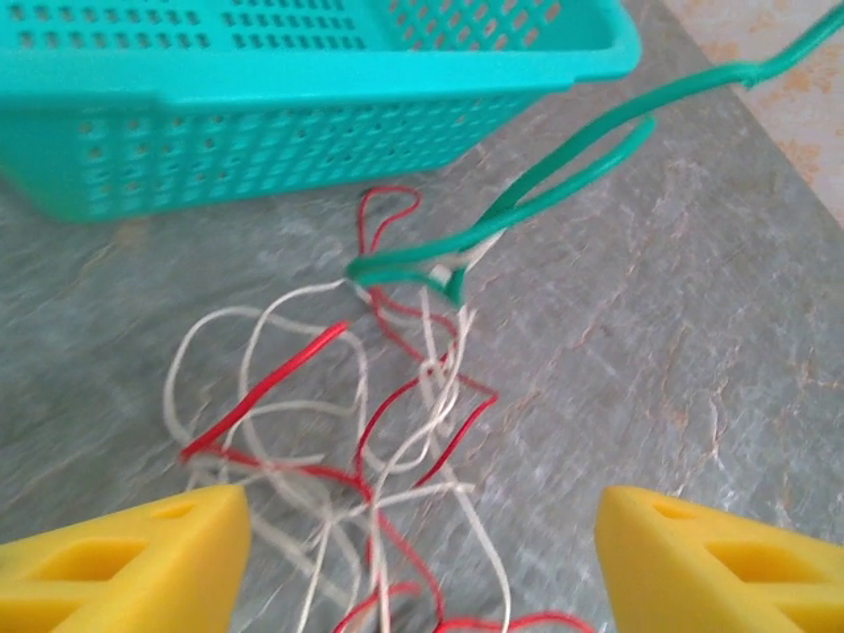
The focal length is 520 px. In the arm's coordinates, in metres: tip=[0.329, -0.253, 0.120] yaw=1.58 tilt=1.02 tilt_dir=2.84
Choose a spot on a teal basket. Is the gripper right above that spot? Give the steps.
Teal basket: pixel (145, 106)
Where the gripper would land: (291, 550)
Offset right in the image ~ -0.063 m
Offset up in the image ~ 0.080 m
Image right, in the arm's axes = (cos(yaw), sin(yaw)) = (cos(1.58), sin(1.58)) = (-0.009, 1.000)
Image up, in the arm's axes = (-sin(yaw), cos(yaw)) = (-1.000, -0.009)
Move = offset right * image right + offset up * image up = -0.063 * (-0.009, 1.000) + 0.080 * (-1.000, -0.009) = (-0.079, -0.064) m
New position = tip + move = (0.329, -0.253) + (-0.079, -0.064) = (0.250, -0.317) m
Distance to move = sqrt((-0.079)**2 + (-0.064)**2) = 0.102 m
Lined up (within 0.02 m)? 0.102 >= 0.02, so no
